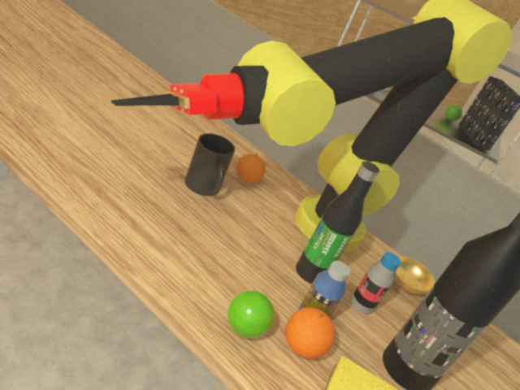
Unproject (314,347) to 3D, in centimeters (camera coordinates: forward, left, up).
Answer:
(73.3, -7.5, -21.1)

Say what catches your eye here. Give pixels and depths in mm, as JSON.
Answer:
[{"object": "bowl", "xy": [413, 276], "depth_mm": 1021}, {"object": "bottle", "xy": [375, 283], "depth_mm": 858}]

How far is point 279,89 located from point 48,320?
1351 mm

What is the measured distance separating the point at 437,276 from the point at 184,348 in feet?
2.949

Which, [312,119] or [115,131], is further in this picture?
[115,131]

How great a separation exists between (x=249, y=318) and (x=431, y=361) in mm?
268

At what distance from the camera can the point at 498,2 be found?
401.5 cm

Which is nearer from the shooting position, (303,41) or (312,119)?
(312,119)

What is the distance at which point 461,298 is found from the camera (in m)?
0.697

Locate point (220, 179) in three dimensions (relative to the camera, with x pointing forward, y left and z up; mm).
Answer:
(943, 70, 28)

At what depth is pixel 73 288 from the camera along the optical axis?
1.845 m

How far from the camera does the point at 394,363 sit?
31.21 inches

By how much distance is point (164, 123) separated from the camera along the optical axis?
3.827ft

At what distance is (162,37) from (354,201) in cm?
112.5

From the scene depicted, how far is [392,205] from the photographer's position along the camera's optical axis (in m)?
1.381

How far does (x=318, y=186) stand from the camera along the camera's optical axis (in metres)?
1.505

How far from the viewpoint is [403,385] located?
0.789m

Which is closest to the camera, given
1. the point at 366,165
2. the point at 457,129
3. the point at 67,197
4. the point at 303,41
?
the point at 366,165
